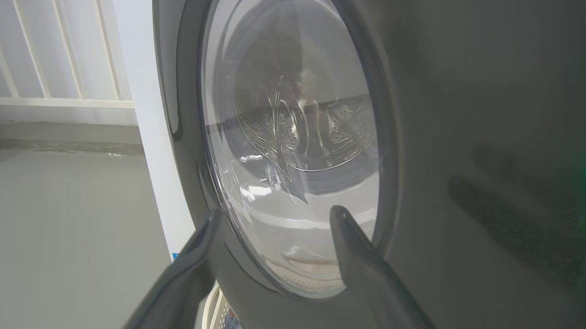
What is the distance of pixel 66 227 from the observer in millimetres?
768

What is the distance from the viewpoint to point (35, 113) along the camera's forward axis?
1.304 m

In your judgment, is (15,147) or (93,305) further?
(15,147)

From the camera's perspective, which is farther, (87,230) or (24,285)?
(87,230)

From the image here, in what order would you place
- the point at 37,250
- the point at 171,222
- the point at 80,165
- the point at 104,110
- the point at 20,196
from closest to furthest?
the point at 171,222 < the point at 37,250 < the point at 20,196 < the point at 80,165 < the point at 104,110

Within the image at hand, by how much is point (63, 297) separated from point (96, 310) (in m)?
0.097

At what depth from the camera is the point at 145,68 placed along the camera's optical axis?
38.1 centimetres

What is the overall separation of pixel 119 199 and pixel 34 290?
1.238ft

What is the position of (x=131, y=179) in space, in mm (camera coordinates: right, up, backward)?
(-636, -61, -1016)

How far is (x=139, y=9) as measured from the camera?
34.6 centimetres

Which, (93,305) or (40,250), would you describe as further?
(40,250)

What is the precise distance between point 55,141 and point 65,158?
0.131 metres

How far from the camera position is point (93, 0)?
3.413ft

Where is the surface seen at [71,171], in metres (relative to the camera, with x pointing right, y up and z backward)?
(-0.916, -0.028, -1.042)

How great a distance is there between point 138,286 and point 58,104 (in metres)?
1.144

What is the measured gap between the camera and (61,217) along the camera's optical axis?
2.635 ft

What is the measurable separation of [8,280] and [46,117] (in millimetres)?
1086

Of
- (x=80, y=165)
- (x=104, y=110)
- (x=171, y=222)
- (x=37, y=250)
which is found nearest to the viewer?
(x=171, y=222)

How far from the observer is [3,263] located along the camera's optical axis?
24.86 inches

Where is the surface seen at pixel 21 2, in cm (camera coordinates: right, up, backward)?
(-114.0, 68.4, -101.4)

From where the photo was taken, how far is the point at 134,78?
0.389 meters

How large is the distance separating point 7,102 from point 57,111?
208mm

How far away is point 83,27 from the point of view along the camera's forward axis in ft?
3.559
